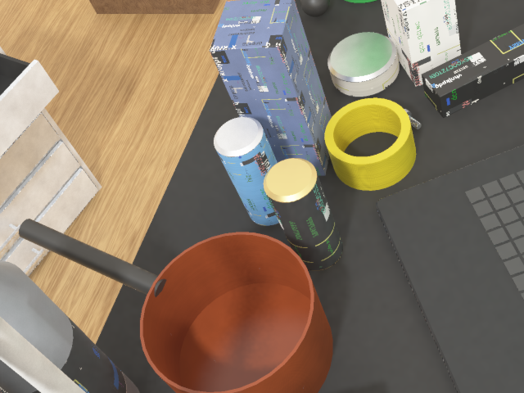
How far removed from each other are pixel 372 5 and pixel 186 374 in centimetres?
55.9

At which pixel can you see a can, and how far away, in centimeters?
(363, 64), 96.2 centimeters

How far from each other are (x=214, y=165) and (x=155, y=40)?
157.1cm

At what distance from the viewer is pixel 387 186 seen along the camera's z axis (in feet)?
2.908

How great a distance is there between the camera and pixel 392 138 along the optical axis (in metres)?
0.927

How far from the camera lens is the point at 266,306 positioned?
83.5 centimetres

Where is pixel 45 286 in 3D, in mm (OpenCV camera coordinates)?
(-544, 225, 1998)

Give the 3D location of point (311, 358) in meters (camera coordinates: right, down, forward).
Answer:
(0.045, 0.148, 0.726)

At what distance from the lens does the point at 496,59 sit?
904 mm

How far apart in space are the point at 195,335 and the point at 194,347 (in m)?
0.014

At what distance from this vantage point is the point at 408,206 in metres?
0.850

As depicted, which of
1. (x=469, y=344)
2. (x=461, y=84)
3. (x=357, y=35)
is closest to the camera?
(x=469, y=344)

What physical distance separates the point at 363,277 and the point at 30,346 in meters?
0.430

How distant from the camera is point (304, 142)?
2.882 feet

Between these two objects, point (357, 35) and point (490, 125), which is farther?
point (357, 35)

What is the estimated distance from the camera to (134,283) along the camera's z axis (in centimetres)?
78.6

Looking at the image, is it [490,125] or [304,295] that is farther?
[490,125]

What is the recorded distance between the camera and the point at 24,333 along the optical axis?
62.9 cm
